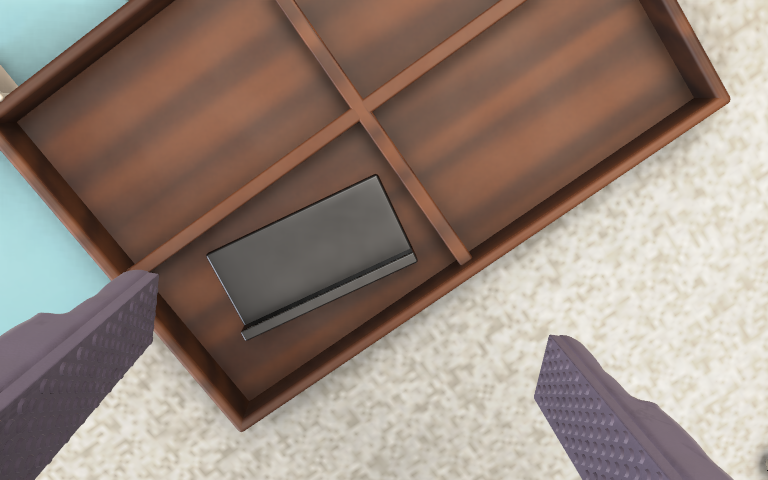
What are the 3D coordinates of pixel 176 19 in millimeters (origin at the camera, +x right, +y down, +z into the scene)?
(-81, -86, 240)

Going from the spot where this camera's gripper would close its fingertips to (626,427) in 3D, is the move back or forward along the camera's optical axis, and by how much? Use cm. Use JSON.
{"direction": "back", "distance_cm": 5.7}

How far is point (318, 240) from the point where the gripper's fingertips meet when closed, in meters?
0.06

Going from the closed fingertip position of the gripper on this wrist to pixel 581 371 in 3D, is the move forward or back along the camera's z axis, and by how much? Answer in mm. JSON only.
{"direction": "back", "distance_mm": 27}

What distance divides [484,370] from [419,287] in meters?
0.05

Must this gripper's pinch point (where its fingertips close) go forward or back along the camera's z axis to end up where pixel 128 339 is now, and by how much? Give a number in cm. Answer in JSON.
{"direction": "back", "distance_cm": 2.9}

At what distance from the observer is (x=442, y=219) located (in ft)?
0.82

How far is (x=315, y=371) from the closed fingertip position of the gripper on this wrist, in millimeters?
59

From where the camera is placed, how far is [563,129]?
255 millimetres

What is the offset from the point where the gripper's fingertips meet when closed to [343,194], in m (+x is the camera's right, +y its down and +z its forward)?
(-0.006, -0.051, 0.049)

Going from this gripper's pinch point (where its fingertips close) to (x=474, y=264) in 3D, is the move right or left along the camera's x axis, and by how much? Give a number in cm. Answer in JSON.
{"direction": "right", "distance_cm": 4.7}

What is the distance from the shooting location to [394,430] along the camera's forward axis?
287 millimetres

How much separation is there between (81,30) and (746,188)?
284 millimetres

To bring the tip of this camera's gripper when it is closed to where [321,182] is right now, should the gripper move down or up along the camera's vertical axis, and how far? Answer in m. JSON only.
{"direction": "up", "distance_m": 0.056}

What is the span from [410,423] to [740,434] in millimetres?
158

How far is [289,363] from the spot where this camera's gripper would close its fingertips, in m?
0.08

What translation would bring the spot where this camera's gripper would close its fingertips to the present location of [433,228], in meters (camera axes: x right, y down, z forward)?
(0.031, -0.037, 0.057)

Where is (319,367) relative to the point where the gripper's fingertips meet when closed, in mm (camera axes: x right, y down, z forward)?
(-17, 20, 51)

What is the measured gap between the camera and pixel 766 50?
10.11 inches

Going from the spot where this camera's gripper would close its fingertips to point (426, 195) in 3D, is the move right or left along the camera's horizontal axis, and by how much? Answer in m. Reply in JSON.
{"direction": "right", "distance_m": 0.027}
